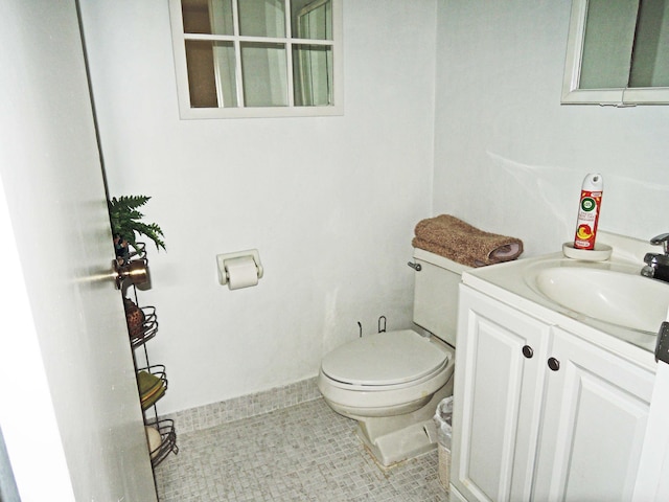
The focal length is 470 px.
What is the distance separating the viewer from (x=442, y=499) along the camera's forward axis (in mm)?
1699

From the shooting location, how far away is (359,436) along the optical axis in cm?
201

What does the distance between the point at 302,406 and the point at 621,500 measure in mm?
1465

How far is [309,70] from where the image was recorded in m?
1.98

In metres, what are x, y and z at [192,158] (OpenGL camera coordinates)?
(-0.55, 0.36, -1.81)

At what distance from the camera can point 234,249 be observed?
1.97 meters

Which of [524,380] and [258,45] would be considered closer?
[524,380]

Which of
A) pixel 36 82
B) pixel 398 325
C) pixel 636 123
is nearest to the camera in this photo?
pixel 36 82

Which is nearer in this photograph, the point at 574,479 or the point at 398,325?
the point at 574,479

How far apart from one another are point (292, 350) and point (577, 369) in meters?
1.35

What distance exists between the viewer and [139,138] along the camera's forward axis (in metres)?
1.72

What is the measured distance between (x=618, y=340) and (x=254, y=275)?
1317mm

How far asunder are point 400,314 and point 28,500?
2.09m

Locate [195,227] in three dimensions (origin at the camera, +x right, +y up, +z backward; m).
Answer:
(-0.56, 0.09, -1.88)

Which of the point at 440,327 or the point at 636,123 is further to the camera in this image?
the point at 440,327

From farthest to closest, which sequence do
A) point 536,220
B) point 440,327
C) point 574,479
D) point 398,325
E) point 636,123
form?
point 398,325, point 440,327, point 536,220, point 636,123, point 574,479

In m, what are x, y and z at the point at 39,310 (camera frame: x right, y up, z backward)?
(-0.25, -0.05, -0.39)

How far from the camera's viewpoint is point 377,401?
5.58 ft

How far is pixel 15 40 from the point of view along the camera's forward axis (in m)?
0.44

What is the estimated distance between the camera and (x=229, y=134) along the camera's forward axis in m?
1.85

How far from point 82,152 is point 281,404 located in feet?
5.55

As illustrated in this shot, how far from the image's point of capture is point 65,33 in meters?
0.83

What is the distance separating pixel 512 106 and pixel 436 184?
57 centimetres
